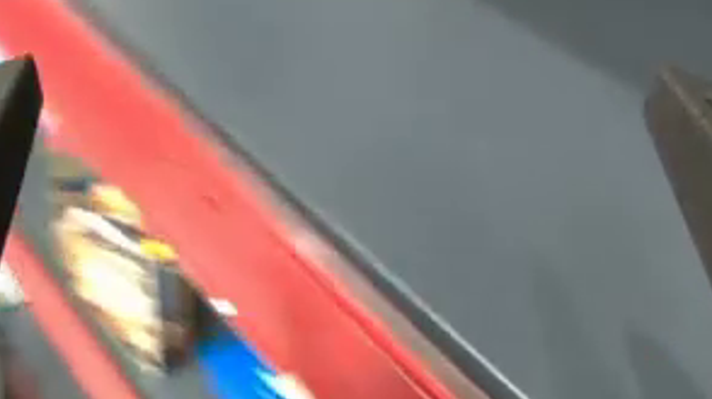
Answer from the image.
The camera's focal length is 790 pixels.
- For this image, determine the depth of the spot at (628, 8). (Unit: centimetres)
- about 32.0 cm
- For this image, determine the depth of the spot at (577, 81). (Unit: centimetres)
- about 29.1 cm
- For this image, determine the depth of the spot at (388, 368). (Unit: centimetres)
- about 23.1 cm
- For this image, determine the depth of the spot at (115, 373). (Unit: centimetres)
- about 64.7 cm
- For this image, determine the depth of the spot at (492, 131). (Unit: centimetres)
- about 27.3 cm
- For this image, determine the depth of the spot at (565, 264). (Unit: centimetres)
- about 24.0 cm
